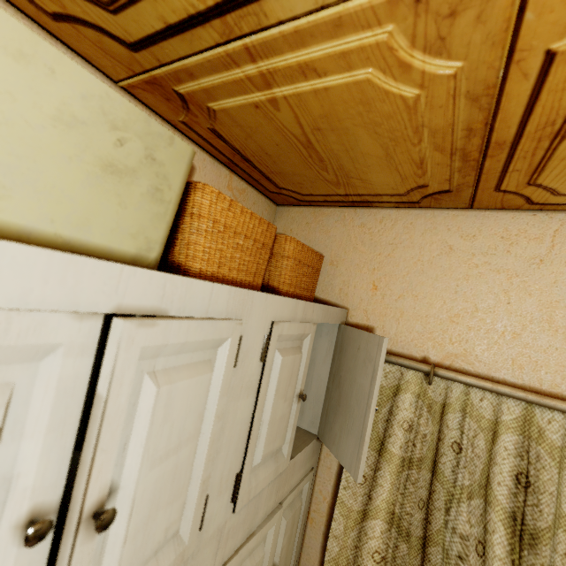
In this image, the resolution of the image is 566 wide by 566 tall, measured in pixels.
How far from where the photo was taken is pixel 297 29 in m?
0.48

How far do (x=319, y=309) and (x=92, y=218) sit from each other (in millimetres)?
663

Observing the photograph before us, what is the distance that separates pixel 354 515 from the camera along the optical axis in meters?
0.99

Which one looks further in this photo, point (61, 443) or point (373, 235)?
point (373, 235)

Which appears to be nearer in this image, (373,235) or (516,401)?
(516,401)

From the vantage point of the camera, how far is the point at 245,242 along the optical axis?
2.32ft

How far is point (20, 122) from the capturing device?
31 cm

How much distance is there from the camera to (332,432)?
1005mm

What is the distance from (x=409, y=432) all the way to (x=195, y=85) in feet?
3.89

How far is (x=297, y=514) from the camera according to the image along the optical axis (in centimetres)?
100

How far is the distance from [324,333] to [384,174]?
623mm

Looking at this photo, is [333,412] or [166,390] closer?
[166,390]

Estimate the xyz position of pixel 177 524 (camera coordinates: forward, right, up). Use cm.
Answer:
(47, -17, -40)

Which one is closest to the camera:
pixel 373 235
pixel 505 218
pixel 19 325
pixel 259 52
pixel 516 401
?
pixel 19 325

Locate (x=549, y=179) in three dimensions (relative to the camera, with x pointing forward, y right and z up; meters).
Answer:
(0.76, 0.72, 0.28)

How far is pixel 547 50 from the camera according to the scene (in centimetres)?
44

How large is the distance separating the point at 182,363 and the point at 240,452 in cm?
33

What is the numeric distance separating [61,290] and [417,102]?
2.31ft

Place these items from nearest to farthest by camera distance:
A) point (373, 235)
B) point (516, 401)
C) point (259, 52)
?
point (259, 52)
point (516, 401)
point (373, 235)

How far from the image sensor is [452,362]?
100 centimetres

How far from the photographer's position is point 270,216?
142 cm

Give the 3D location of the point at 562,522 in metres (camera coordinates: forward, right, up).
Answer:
(0.78, 0.77, -0.66)

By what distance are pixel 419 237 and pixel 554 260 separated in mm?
406
